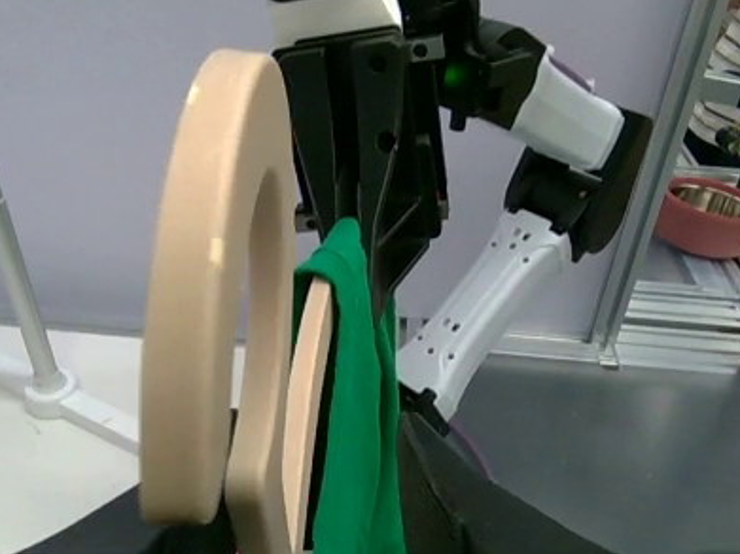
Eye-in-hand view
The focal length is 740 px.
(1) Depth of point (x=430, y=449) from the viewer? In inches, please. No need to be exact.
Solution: 5 in
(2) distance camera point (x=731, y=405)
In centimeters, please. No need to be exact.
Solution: 86 cm
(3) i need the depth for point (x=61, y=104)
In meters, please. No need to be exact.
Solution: 0.84 m
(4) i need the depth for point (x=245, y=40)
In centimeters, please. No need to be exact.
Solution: 79 cm
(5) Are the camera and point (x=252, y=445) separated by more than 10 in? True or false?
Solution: False
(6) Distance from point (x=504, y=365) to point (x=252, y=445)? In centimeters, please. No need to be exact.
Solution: 80 cm
